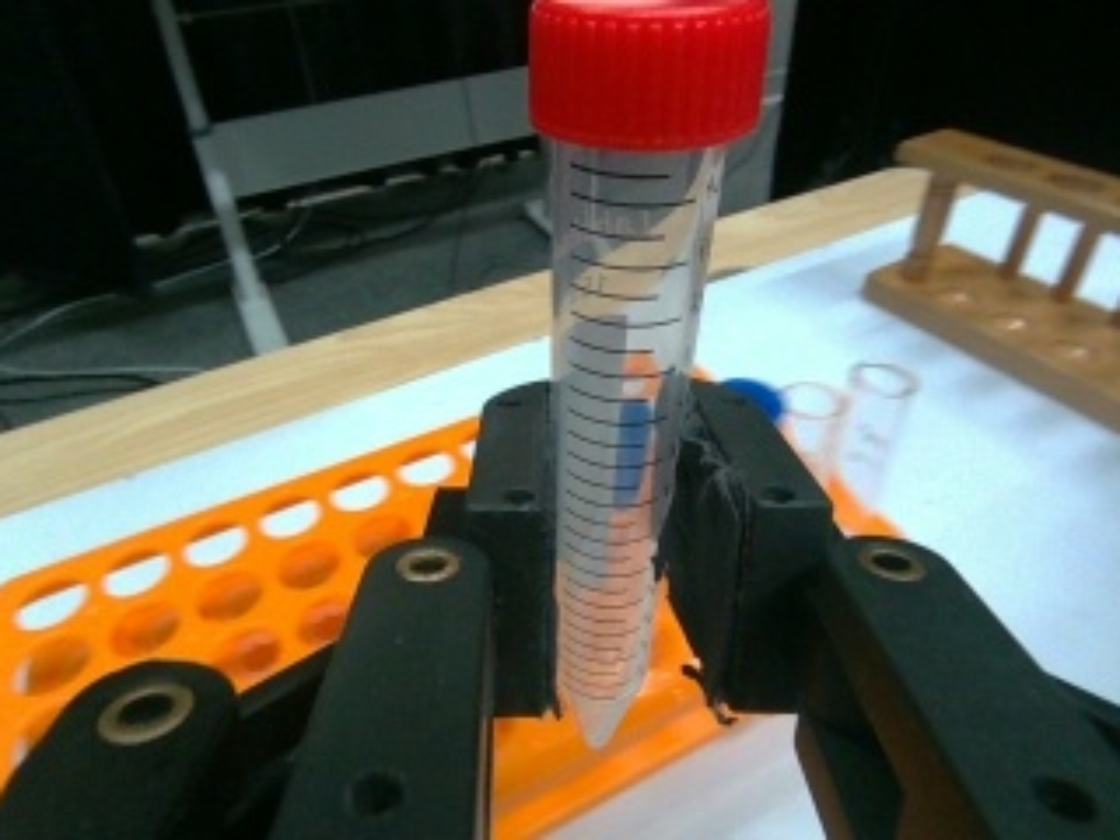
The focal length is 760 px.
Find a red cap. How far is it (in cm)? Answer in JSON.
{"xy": [649, 64], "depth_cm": 5.5}
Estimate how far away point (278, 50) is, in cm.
166.6
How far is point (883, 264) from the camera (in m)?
0.444
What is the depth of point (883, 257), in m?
0.452
